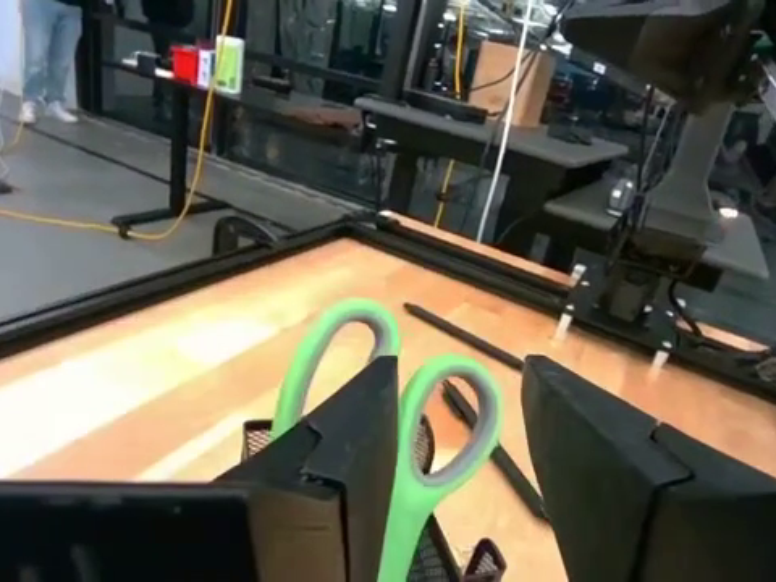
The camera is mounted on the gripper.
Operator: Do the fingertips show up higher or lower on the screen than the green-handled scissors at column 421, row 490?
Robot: Higher.
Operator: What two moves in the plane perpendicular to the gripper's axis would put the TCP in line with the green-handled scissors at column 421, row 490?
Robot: 0.4 centimetres to the left, 6.2 centimetres down.
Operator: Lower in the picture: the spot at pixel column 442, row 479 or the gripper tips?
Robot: The spot at pixel column 442, row 479.
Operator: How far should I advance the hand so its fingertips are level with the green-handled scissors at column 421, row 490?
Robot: Approximately 4.1 centimetres.
